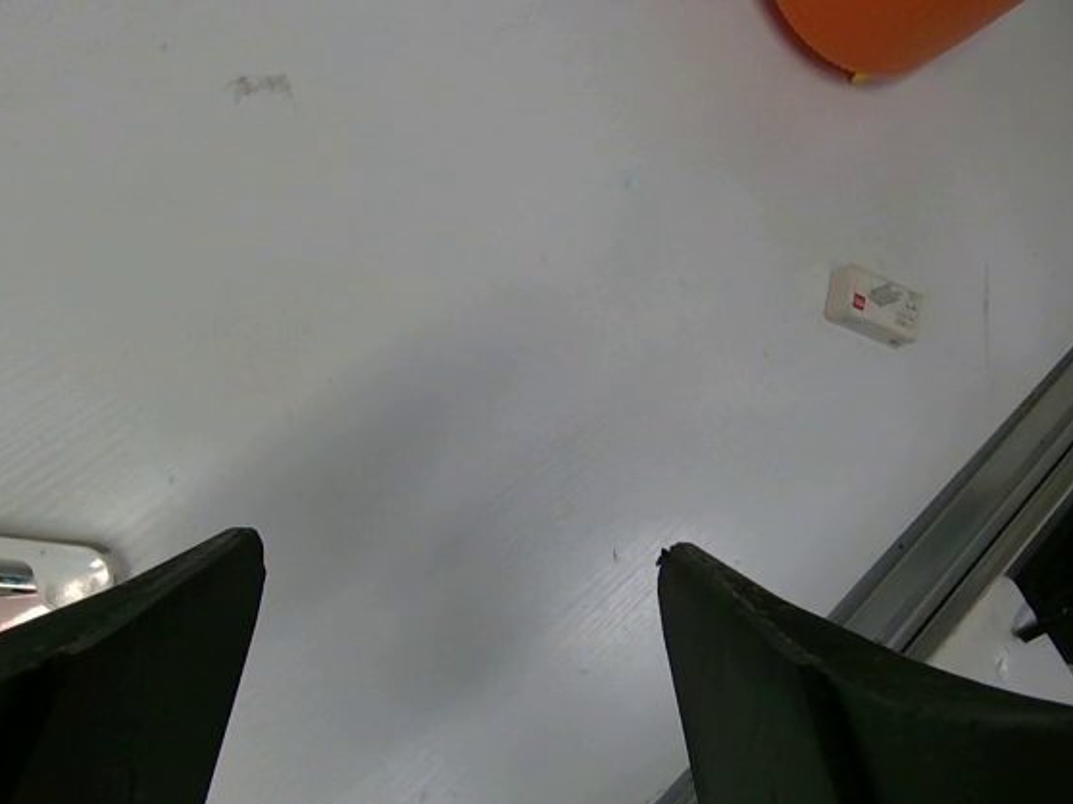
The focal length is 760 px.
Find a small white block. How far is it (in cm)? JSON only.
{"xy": [873, 306], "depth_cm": 42.8}
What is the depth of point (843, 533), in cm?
42.5
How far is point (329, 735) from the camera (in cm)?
32.3
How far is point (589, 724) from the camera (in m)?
0.36
